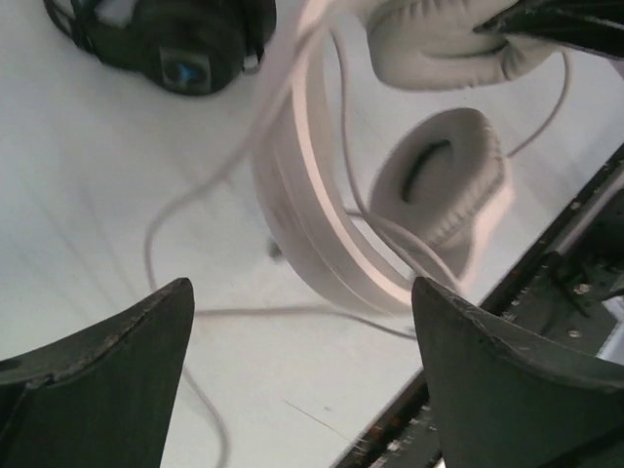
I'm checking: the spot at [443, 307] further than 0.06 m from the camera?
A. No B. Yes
B.
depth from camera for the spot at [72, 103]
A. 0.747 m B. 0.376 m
B.
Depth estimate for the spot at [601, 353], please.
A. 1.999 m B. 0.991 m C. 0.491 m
C.
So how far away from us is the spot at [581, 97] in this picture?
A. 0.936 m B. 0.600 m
B.
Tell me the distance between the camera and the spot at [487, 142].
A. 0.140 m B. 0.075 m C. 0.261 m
C.
